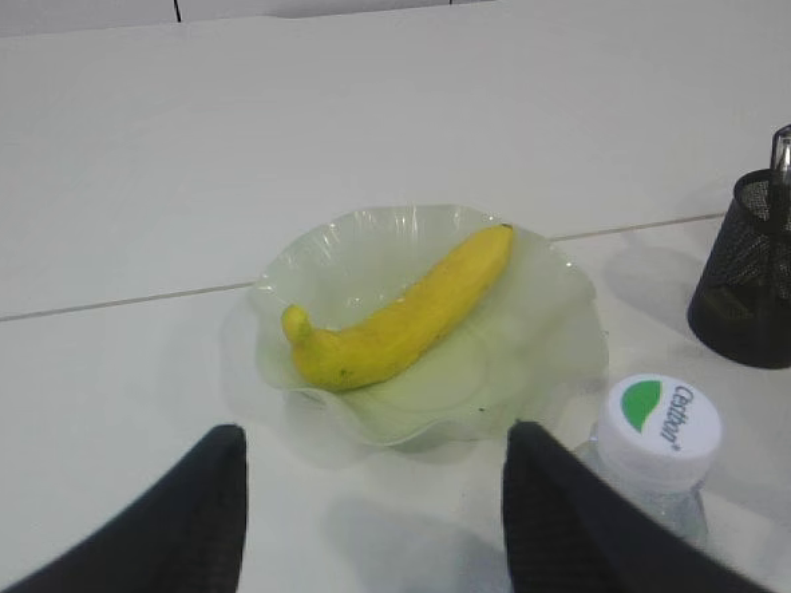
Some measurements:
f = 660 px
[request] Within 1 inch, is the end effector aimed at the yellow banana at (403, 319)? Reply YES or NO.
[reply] NO.
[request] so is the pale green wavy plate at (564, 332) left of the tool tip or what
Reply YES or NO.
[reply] NO.
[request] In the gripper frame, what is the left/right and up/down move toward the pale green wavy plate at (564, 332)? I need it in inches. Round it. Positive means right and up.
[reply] (5, -4)
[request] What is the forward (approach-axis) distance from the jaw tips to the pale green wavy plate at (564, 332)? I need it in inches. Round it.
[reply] 11
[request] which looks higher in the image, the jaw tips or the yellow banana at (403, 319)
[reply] The yellow banana at (403, 319).
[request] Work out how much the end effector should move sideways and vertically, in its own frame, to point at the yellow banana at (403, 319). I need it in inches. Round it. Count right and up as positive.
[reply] (1, -4)
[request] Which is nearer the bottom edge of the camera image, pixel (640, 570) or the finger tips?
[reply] Pixel (640, 570).
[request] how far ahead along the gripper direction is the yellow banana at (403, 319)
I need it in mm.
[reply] 290
